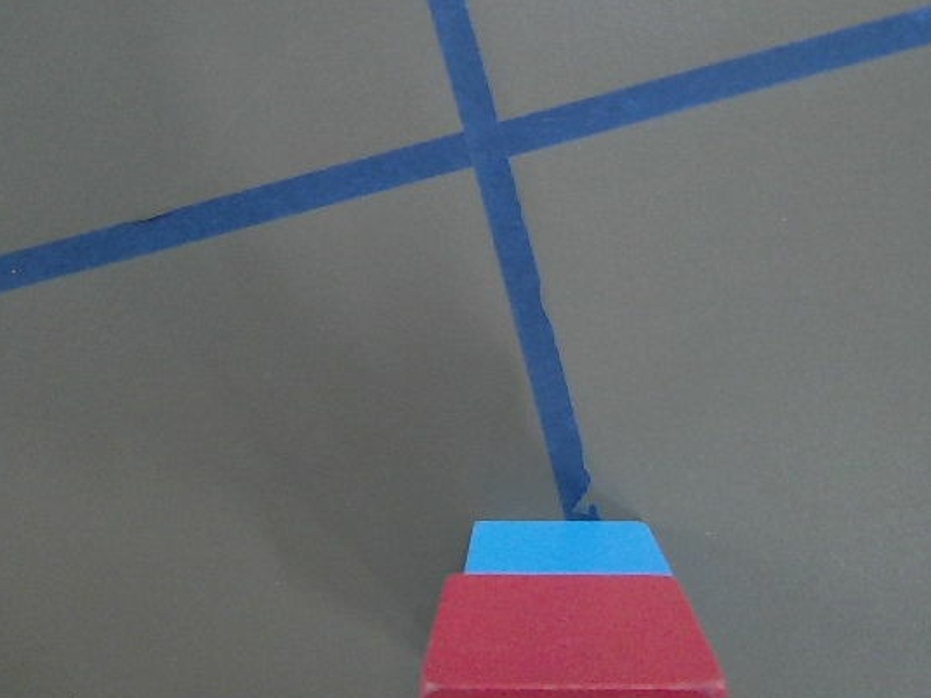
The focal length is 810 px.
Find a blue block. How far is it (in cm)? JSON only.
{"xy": [574, 546], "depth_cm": 20.6}
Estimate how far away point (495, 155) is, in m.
0.223
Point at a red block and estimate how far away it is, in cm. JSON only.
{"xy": [563, 653], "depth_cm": 13.9}
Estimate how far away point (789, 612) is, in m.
0.231
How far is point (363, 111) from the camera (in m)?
0.222
